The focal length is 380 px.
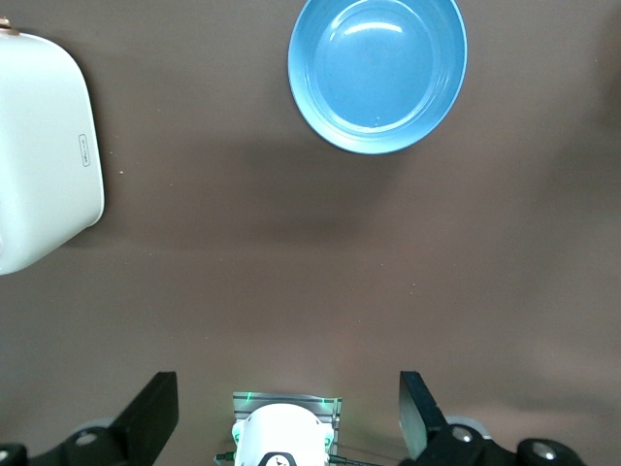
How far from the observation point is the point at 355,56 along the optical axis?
1.414 ft

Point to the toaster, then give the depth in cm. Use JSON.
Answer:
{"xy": [40, 165], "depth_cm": 37.1}

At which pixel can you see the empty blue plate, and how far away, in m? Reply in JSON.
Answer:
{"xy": [378, 71], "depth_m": 0.437}

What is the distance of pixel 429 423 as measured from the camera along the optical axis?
11.4cm

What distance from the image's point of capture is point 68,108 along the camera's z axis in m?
0.406

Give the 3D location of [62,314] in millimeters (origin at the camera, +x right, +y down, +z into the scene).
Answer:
(-404, 123, 598)

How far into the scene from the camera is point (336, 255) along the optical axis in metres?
0.548

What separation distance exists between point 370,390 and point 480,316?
232 mm

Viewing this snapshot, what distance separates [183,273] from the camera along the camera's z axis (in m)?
0.563

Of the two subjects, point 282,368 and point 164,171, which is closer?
point 164,171

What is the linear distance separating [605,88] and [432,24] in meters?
0.230

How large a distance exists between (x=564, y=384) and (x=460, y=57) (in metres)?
0.584

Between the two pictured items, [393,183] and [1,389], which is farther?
[1,389]

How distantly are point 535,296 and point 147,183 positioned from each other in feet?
1.940

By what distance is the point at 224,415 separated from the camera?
2.279 ft

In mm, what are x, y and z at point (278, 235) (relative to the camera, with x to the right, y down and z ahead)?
(-50, -3, 535)

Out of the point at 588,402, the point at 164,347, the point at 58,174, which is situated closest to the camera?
the point at 58,174

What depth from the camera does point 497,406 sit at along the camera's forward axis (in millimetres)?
675

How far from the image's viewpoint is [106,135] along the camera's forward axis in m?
0.475
